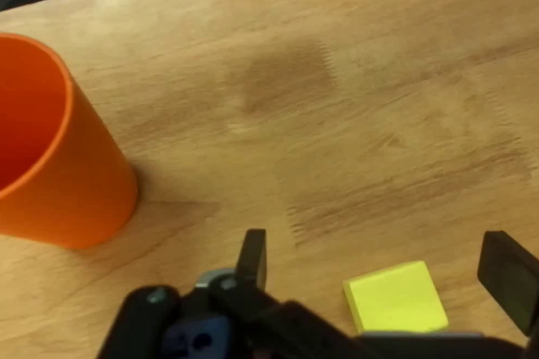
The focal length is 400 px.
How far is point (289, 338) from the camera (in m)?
0.086
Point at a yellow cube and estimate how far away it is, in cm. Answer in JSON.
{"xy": [395, 302], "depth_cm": 16.5}
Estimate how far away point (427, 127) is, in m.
0.228
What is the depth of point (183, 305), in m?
0.113
